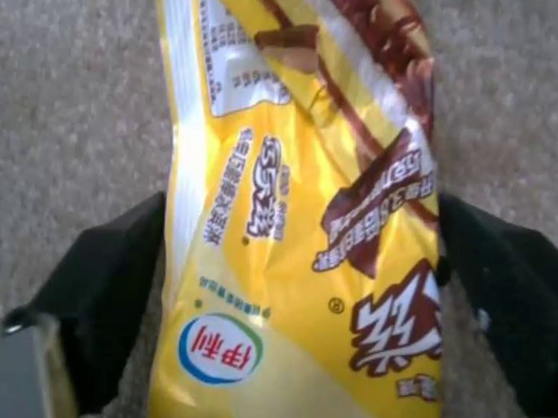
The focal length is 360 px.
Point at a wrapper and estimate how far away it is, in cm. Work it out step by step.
Pixel: (298, 225)
Opposite edges: (168, 196), (436, 196)
Apparent size = 436 − 168 = 268 px
Real size ≈ 8.0 cm
Depth = focal length × real size ÷ apparent size = 360 × 8.0 ÷ 268 = 10.7 cm
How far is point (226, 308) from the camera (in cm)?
9.6
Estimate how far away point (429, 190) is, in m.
0.10
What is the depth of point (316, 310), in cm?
9.7
